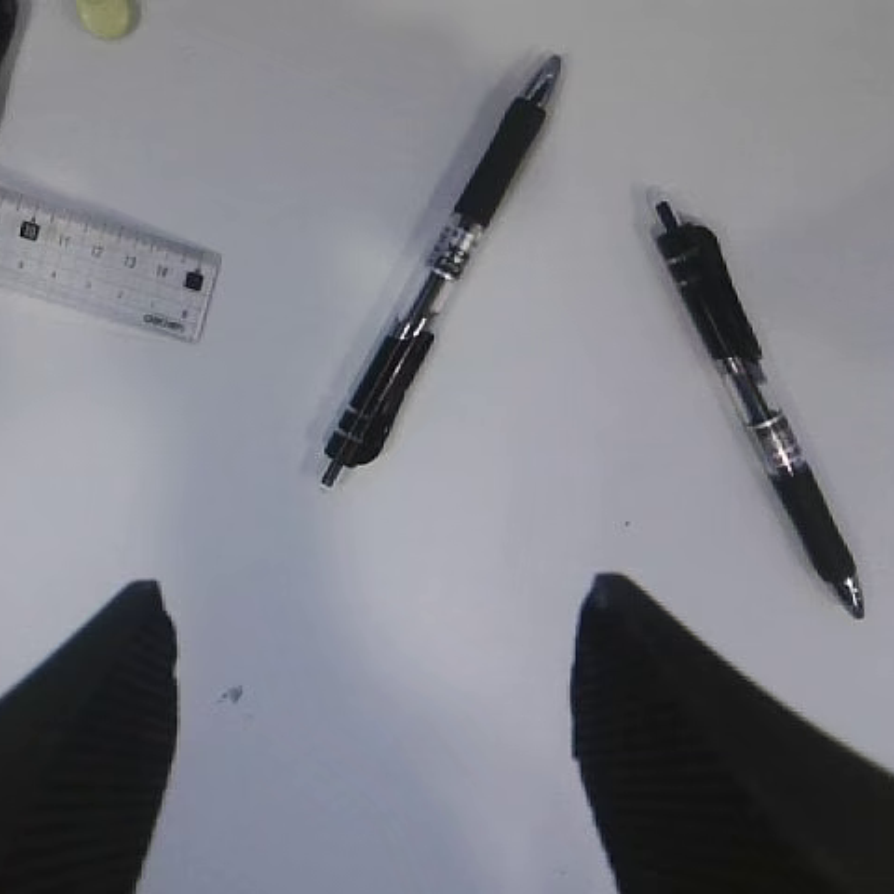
Checking: how far is the black pen at <367, 418> from my camera right now in cm? Roughly is fine. -> The depth is 28 cm.
